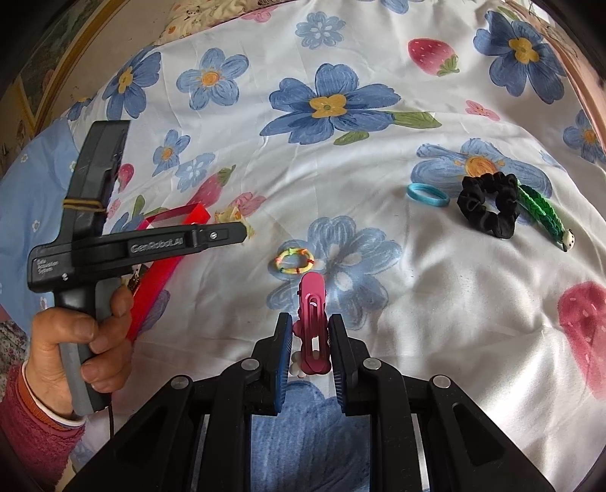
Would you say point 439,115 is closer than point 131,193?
Yes

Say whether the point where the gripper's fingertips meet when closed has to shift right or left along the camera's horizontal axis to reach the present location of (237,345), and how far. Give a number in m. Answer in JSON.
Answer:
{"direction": "left", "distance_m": 0.054}

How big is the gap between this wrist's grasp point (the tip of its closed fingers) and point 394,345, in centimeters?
5.5

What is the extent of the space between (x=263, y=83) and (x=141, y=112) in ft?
1.192

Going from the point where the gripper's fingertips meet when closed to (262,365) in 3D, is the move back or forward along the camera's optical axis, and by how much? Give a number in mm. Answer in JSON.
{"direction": "back", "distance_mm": 53}

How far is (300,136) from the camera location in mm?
369

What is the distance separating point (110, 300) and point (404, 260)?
0.719 ft

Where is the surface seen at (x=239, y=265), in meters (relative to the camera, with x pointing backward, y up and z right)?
(-0.224, -0.006, -0.066)

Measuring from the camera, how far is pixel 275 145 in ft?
1.219

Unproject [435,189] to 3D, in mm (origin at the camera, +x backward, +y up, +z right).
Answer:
(-190, 66, 121)

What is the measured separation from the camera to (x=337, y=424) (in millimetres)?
107

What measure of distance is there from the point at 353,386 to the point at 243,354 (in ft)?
0.362

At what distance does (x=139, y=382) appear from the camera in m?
0.158

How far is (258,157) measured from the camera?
36.2cm

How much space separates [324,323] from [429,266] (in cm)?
9.5

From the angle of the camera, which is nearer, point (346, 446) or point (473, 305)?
point (346, 446)

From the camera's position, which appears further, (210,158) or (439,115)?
(210,158)

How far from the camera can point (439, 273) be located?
0.151m

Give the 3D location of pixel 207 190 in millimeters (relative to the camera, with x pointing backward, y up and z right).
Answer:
(-372, 122, -175)

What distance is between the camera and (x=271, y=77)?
15.64 inches

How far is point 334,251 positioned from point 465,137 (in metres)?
0.270

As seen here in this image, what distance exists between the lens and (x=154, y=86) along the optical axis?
0.377m

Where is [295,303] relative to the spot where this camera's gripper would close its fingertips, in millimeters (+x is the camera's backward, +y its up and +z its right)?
(-47, 3, -10)

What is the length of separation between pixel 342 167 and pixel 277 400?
10.11 inches

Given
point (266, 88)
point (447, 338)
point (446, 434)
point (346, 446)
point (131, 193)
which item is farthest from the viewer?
point (131, 193)

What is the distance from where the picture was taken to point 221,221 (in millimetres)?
293

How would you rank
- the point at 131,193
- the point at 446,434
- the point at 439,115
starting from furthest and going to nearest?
the point at 131,193 → the point at 439,115 → the point at 446,434
